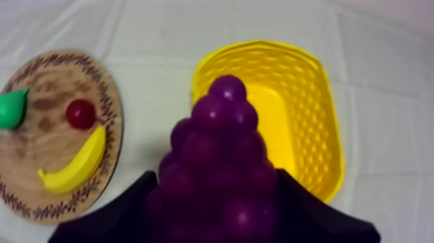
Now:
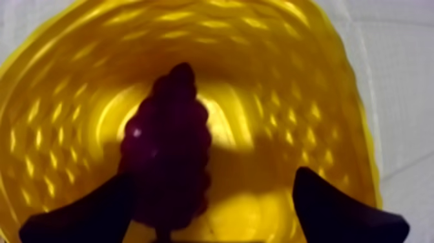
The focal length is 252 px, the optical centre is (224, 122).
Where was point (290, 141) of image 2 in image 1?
[305, 125]
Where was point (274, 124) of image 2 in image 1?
[299, 118]
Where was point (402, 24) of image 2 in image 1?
[382, 91]
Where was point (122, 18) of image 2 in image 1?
[254, 52]
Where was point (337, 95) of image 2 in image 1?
[325, 97]
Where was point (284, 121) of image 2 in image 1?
[303, 116]
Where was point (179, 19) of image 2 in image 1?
[270, 61]
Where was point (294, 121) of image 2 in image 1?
[308, 114]
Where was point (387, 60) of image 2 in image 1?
[367, 109]
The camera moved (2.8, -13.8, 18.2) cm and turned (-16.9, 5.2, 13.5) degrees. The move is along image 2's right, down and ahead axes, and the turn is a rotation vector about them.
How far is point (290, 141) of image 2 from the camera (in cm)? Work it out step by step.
Match in image 1: (305, 125)
Lens distortion: small
Corrected for the turn = (305, 125) rotated by (16.9, -5.2, -13.5) degrees = (273, 33)
Parallax in y = 33 − 141 = -108 px
Pixels from centre = 33 − 122 = -89 px
Depth = (focal length × move down − pixels from centre × move ahead) / parallax = (252 × (-13.8) − (-89) × 18.2) / (-108) = (-3477.6 − (-1619.8)) / (-108) = -1857.8 / (-108) = 17.2 cm
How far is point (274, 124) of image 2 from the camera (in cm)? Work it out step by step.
Match in image 1: (299, 118)
Lens distortion: small
Corrected for the turn = (299, 118) rotated by (16.9, -5.2, -13.5) degrees = (266, 27)
Parallax in y = 27 − 124 = -97 px
Pixels from centre = 27 − 122 = -95 px
Depth = (focal length × move down − pixels from centre × move ahead) / parallax = (252 × (-13.8) − (-95) × 18.2) / (-97) = (-3477.6 − (-1729)) / (-97) = -1748.6 / (-97) = 18.0 cm
